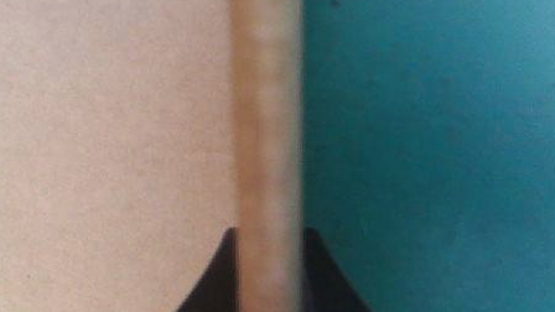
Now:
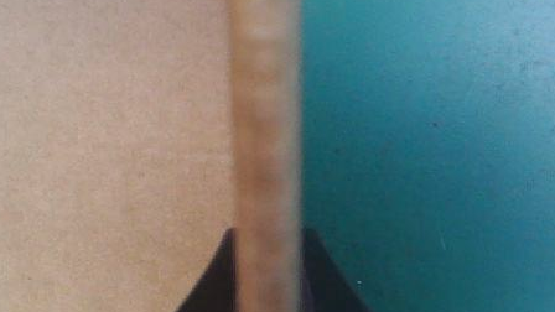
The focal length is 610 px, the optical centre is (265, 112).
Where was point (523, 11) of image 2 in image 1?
out of view
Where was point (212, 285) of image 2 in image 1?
on the gripper
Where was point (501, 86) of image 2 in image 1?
out of view
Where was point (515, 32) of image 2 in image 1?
out of view
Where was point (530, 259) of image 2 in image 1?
[524, 253]
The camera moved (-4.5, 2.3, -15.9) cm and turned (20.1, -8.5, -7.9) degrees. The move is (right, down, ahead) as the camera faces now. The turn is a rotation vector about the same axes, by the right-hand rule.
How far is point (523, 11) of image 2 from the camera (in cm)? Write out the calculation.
Same point in image 1: out of view, so can't triangulate
Depth by eye ≈ 28.5 cm
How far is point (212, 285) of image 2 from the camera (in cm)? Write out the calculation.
Same point in image 1: it moves with the camera, so can't triangulate
Depth by eye ≈ 9.4 cm
